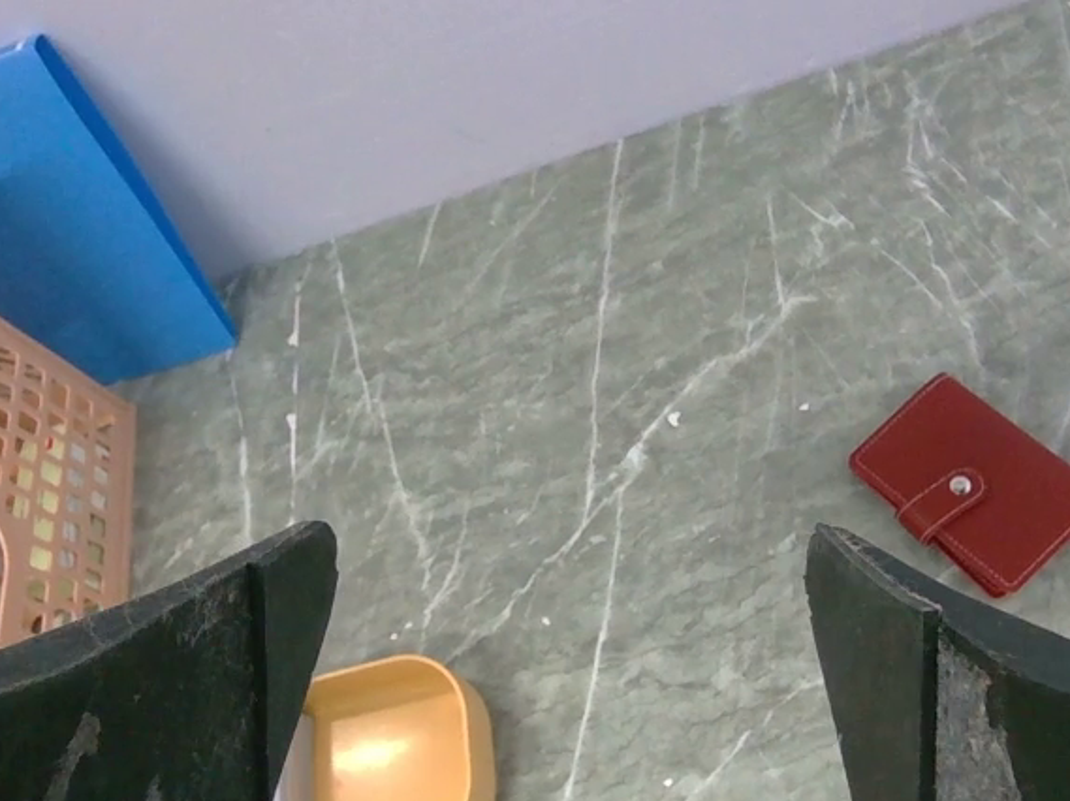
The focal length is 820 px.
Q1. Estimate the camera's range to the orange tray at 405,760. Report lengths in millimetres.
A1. About 435 millimetres.

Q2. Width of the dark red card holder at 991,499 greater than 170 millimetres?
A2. No.

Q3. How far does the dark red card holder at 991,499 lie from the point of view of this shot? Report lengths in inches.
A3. About 15.8 inches.

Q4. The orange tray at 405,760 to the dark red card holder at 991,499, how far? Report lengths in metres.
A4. About 0.331 metres.

